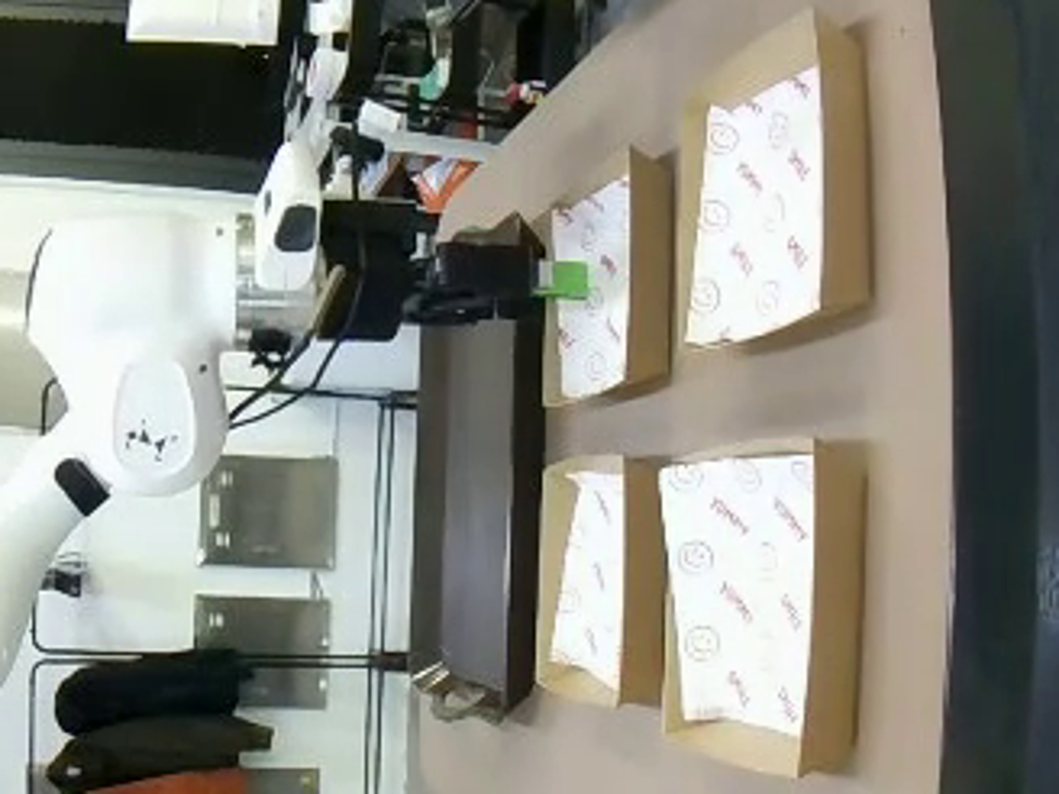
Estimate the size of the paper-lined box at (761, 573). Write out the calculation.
Actual size ≈ 14.9 cm
Endpoints: (761, 443), (761, 769)
Apparent size = 769 − 443 = 326 px
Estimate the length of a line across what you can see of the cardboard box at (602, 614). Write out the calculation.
Actual size ≈ 15.3 cm
Endpoints: (602, 456), (602, 705)
Apparent size = 705 − 456 = 249 px
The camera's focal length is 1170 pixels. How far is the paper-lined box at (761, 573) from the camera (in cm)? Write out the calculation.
Depth = focal length × actual size / apparent size = 1170 × 14.9 / 326 = 53.5 cm
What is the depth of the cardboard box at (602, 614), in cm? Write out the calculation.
Depth = focal length × actual size / apparent size = 1170 × 15.3 / 249 = 71.9 cm
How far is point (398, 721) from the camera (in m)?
4.36
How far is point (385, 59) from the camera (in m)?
3.06
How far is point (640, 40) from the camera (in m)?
0.70
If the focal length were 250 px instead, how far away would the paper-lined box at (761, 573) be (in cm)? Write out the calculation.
Depth = focal length × actual size / apparent size = 250 × 14.9 / 326 = 11.4 cm
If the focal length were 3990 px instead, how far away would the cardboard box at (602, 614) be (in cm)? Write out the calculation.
Depth = focal length × actual size / apparent size = 3990 × 15.3 / 249 = 245.2 cm
